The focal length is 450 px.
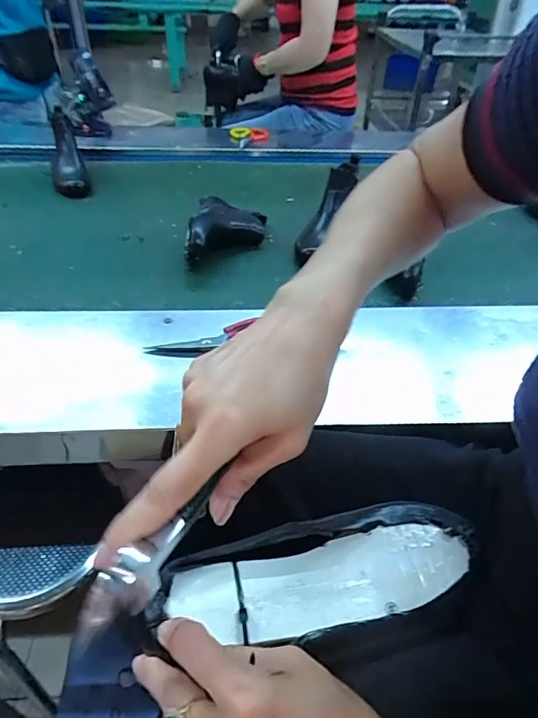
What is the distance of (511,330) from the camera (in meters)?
0.68

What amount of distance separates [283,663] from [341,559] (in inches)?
3.09

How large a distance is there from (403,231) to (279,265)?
56.3 centimetres

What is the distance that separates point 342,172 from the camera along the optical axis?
879 mm

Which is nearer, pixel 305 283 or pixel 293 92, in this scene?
pixel 305 283

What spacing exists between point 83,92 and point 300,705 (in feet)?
4.79

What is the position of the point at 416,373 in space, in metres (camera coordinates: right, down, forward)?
(0.228, 0.024, 0.700)

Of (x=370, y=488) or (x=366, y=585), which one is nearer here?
(x=366, y=585)

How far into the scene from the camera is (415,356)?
0.69m

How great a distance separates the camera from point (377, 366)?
69.0 cm

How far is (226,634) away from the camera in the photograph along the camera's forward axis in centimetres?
24.9

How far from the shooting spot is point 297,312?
9.73 inches

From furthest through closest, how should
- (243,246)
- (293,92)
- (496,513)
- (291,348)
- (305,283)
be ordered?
(293,92) > (243,246) > (496,513) > (305,283) > (291,348)

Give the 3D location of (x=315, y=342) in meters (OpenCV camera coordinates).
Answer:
(0.024, -0.008, 0.238)

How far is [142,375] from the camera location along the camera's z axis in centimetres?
58.6

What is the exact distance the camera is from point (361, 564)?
279 millimetres

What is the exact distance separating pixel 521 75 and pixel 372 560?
0.923 feet

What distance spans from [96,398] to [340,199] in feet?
1.95

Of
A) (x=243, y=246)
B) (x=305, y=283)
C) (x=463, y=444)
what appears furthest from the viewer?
(x=243, y=246)

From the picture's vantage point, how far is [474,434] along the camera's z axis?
50.8cm

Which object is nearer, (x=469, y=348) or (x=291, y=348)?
(x=291, y=348)

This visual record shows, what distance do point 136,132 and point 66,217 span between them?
0.48 m

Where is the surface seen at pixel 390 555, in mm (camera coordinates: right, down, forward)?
(78, 127, 288)
